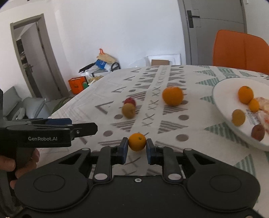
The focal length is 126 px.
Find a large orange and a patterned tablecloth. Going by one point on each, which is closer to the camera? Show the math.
Large orange: at (172, 96), depth ≈ 22.7 cm
Patterned tablecloth: at (151, 80), depth ≈ 36.2 cm
Comparison: 22.7 < 36.2
Closer: large orange
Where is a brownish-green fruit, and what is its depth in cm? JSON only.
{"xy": [128, 110], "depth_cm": 22.8}
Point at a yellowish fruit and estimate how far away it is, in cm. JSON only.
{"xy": [238, 117], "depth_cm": 14.7}
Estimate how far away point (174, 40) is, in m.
1.36
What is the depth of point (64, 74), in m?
2.27
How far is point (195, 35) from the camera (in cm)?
122.0
